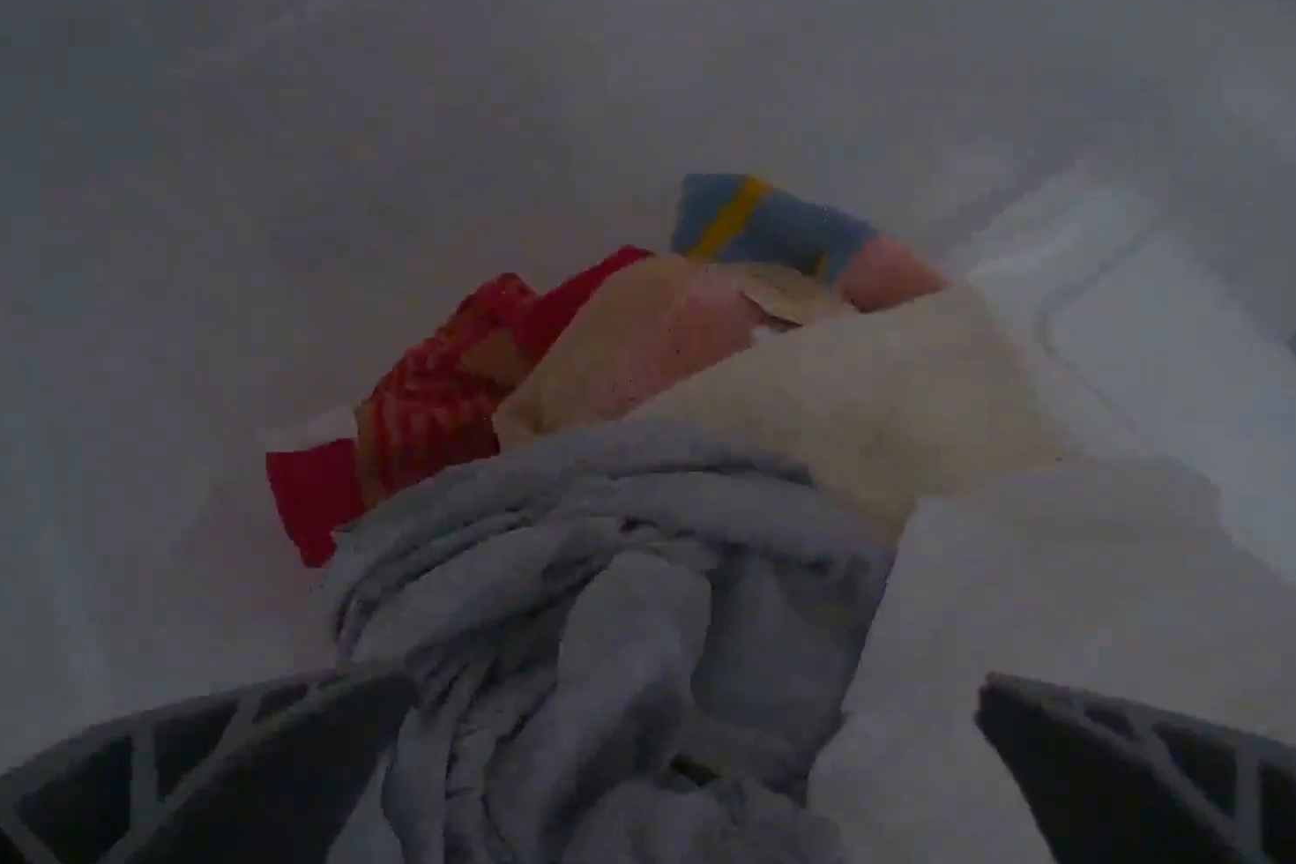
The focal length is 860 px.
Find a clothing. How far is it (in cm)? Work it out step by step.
Position in the image: (424, 420)
Opposite edges: (284, 528), (639, 249)
Size in the image = sqrt((639 - 284)**2 + (528 - 249)**2) = 452 px
Real size ~ 17.7 cm
Distance from the camera = focal length * real size / size in the image = 860 * 17.7 / 452 = 33.7 cm
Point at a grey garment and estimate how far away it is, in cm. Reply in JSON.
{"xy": [581, 863], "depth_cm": 15.6}
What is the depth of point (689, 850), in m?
0.156
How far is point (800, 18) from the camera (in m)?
0.527
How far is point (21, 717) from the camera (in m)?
0.316
